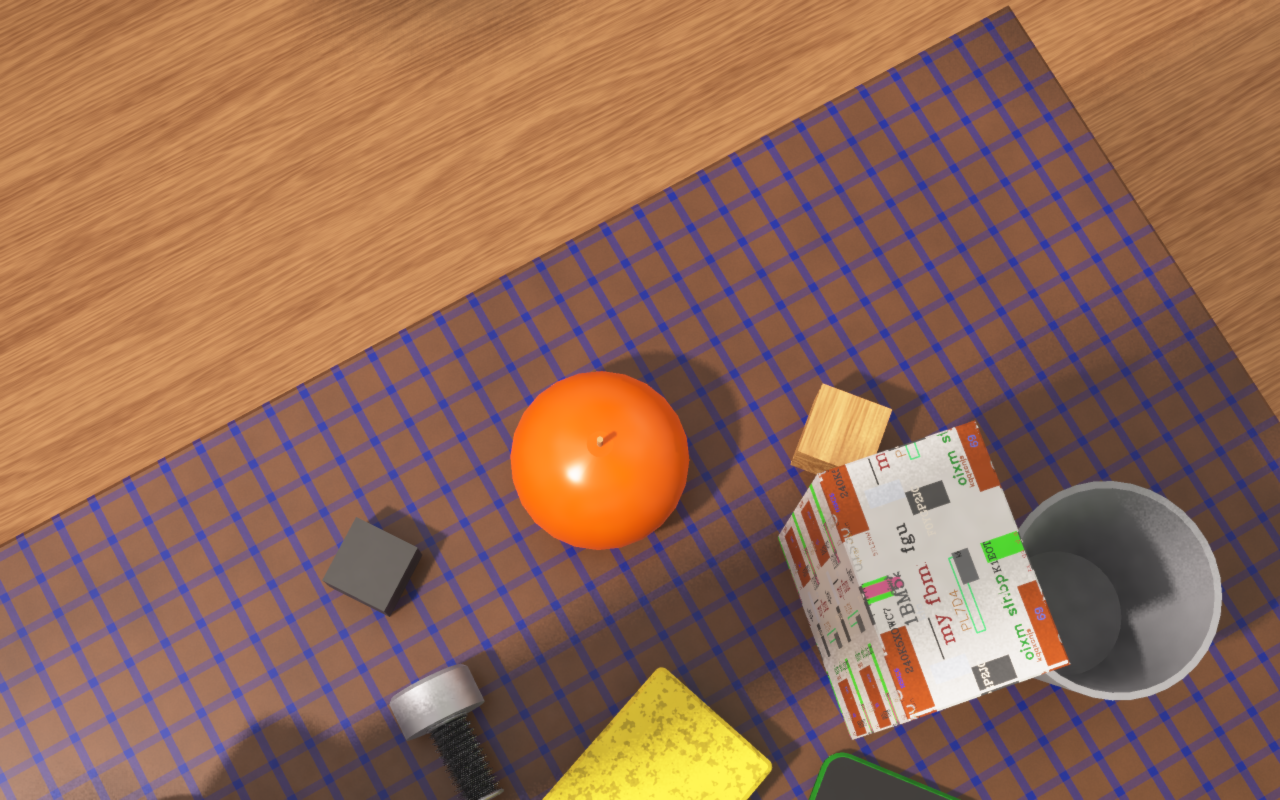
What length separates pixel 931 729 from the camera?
0.854 m

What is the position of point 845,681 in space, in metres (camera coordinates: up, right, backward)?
(-0.121, 0.088, -0.813)

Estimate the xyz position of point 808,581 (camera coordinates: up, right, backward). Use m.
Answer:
(-0.079, 0.073, -0.823)

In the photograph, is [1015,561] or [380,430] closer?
[1015,561]

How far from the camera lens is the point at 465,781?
2.694 feet

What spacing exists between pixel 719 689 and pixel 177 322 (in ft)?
3.720

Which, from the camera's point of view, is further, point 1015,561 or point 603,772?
point 603,772

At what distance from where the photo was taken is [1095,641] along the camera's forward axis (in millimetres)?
861

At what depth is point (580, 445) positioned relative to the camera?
31.72 inches

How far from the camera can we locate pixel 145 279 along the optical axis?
1866mm

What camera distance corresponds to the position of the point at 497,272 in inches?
73.86

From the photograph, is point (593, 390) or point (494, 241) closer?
point (593, 390)

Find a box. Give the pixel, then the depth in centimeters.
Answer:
(917,582), 70.4 centimeters

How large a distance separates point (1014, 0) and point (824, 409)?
47.82 inches

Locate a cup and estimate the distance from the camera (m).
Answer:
[1123,588], 0.858 m

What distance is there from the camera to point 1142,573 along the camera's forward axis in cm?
83.6

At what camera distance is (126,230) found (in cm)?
187.7

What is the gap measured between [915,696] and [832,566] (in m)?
0.073

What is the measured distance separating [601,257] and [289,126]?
107.9 cm
